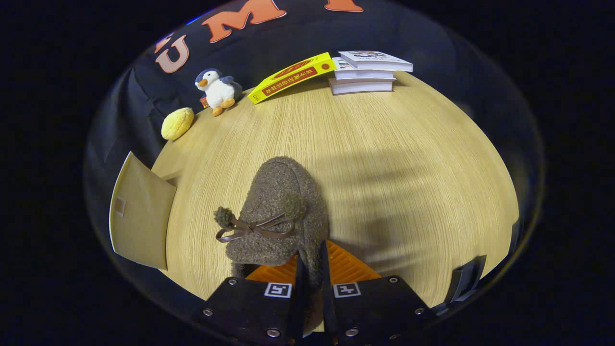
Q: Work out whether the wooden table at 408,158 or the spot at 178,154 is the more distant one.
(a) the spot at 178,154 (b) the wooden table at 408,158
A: (a) the spot at 178,154
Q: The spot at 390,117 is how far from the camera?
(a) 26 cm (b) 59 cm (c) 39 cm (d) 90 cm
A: (a) 26 cm
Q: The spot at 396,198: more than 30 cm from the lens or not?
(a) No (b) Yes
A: (a) No
